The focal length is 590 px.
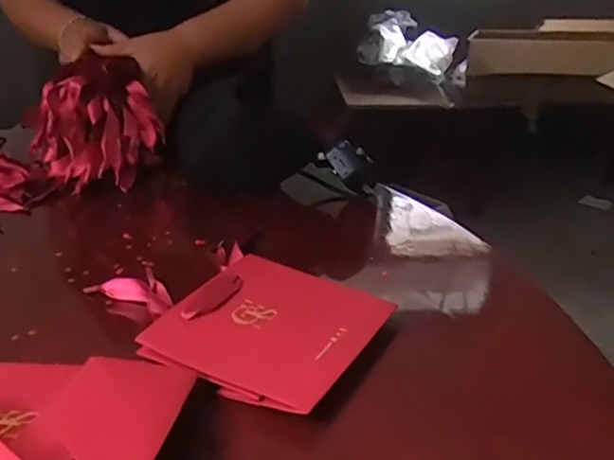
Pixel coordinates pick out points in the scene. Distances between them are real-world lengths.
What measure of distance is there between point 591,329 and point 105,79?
179.1cm

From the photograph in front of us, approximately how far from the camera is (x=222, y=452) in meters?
0.357

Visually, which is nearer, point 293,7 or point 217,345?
point 217,345

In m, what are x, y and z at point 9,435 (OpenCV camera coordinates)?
(-0.152, 0.105, 0.301)

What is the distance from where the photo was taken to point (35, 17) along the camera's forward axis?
1.001m

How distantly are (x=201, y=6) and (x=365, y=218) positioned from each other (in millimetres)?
499

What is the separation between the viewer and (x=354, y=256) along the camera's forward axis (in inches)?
28.09

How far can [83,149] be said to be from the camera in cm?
77.8

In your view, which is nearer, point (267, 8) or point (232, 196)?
point (232, 196)

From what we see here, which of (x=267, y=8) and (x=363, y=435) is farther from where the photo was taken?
(x=267, y=8)

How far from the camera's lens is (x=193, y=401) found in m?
0.378

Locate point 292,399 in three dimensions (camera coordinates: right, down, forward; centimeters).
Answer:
(-0.9, 10.2, 35.2)

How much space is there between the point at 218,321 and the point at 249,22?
2.251 feet

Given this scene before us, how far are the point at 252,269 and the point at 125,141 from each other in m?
0.373

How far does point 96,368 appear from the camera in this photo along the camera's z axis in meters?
0.368

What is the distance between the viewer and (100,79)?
76.7 centimetres

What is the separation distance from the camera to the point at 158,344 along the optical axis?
400mm

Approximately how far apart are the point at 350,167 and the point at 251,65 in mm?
467

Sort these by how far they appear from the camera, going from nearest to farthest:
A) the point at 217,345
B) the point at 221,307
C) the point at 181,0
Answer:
the point at 217,345
the point at 221,307
the point at 181,0

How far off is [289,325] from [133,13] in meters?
0.751

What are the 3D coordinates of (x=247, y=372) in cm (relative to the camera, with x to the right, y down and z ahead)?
(-3.8, 9.2, 37.9)

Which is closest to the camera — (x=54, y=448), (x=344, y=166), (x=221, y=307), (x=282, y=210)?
(x=54, y=448)

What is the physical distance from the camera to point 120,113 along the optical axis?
2.540 ft
